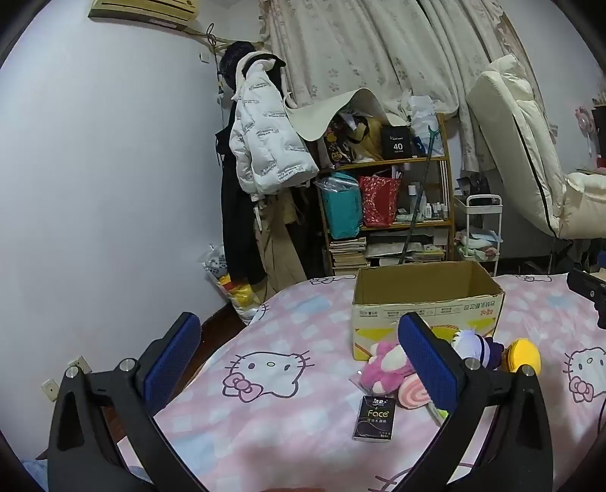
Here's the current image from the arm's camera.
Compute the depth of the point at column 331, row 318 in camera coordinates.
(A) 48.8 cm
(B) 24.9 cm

(A) 48.8 cm

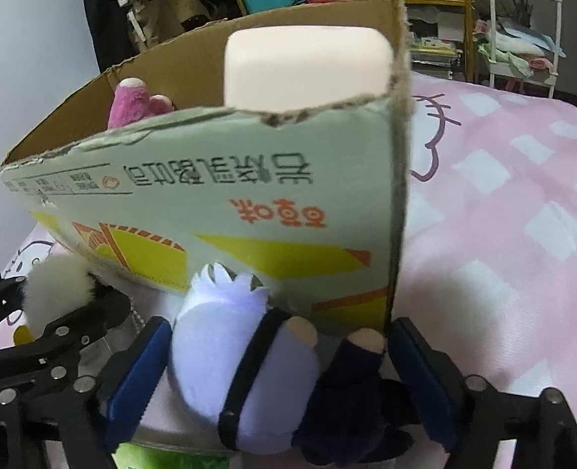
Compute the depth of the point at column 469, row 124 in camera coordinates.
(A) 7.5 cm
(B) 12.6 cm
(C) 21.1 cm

(C) 21.1 cm

